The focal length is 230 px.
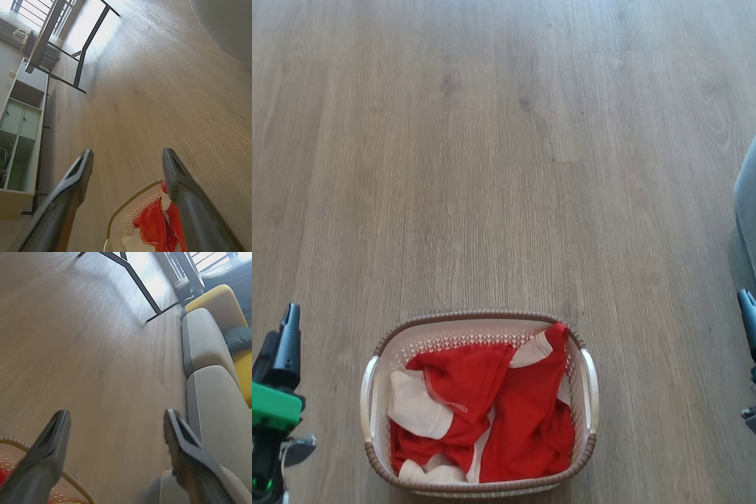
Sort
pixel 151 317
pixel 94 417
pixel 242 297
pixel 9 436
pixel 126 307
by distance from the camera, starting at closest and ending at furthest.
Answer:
1. pixel 9 436
2. pixel 94 417
3. pixel 126 307
4. pixel 151 317
5. pixel 242 297

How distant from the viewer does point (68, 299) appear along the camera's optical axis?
3.326ft

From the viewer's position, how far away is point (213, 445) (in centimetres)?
124.2

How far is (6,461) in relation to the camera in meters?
0.422

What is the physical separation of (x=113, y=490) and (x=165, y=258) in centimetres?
319.8

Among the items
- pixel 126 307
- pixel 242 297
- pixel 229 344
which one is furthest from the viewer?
pixel 242 297

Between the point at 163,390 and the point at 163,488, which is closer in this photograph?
the point at 163,488

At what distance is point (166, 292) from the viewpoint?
2775 mm

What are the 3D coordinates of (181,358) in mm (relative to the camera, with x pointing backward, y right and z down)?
(-2101, 487, -176)

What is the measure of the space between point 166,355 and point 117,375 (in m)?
0.807

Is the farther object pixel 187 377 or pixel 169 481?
pixel 187 377

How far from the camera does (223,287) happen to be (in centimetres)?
274.4

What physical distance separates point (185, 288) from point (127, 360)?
2542mm

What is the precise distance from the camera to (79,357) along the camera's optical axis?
2.972 feet

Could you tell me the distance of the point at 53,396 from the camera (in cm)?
71.4

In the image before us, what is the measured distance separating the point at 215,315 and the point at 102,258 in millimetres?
1750

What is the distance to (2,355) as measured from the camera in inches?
24.82

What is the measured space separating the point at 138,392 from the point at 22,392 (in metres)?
0.639

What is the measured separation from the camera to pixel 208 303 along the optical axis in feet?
9.091

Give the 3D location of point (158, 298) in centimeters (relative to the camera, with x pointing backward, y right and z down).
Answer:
(-232.9, 31.2, -78.0)

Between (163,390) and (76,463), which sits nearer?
(76,463)

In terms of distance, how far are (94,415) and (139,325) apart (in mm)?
934

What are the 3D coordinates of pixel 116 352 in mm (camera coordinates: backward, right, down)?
(-1168, -49, -124)
